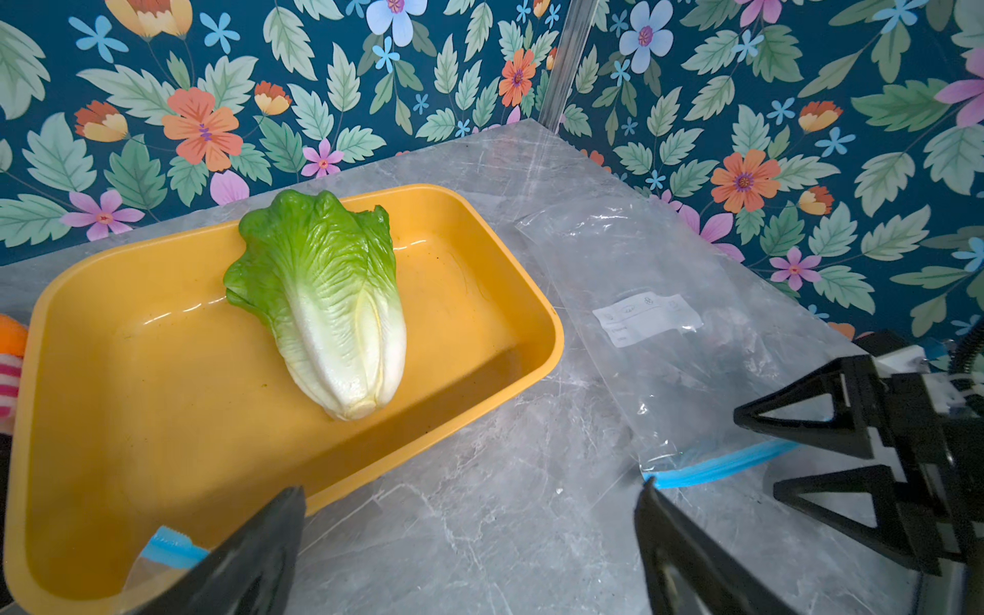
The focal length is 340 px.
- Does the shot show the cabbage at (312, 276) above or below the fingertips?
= Above.
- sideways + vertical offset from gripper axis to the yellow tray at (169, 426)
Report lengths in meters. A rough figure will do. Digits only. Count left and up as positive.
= [0.24, -0.11]
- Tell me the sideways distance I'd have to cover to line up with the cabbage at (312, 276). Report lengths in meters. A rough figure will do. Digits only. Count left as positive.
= 0.13
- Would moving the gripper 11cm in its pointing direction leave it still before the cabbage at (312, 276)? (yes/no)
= Yes.
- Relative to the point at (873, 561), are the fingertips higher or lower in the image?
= Higher.
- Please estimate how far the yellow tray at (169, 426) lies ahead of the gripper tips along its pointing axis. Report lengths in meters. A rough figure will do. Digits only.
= 0.14
